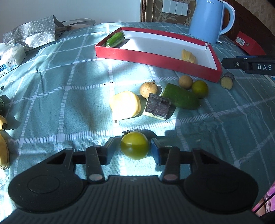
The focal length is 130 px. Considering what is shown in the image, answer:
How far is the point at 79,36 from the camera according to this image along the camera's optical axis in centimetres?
41.3

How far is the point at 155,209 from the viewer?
0.040 m

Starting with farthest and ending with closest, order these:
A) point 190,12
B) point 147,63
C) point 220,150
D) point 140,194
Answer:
1. point 190,12
2. point 147,63
3. point 220,150
4. point 140,194

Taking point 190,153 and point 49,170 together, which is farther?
point 190,153

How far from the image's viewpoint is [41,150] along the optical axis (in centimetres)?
15.1

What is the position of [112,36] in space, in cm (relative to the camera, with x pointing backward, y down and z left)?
(-34.6, -22.6, 6.6)

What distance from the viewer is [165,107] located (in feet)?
0.570

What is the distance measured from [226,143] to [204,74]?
16.3 centimetres

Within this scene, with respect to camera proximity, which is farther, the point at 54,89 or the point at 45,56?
the point at 45,56

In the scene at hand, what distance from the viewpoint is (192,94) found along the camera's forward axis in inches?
7.79

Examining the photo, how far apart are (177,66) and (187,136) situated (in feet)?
0.531

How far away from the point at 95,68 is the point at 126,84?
9.1cm

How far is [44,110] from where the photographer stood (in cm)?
19.6

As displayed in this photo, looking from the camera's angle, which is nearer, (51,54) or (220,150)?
(220,150)

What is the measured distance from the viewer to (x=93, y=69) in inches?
10.65

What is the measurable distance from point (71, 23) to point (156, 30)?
42.9cm

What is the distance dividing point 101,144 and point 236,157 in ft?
0.719

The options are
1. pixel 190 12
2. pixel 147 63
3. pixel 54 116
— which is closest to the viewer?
pixel 54 116

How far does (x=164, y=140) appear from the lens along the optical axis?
0.173 metres

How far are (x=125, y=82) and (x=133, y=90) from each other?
0.092ft

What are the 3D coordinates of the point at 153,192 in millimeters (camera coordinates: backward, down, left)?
(-49, 38, -9)

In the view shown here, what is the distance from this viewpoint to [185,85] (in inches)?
9.01

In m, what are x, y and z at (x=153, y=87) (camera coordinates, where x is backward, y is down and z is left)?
(-0.208, -0.037, -0.033)
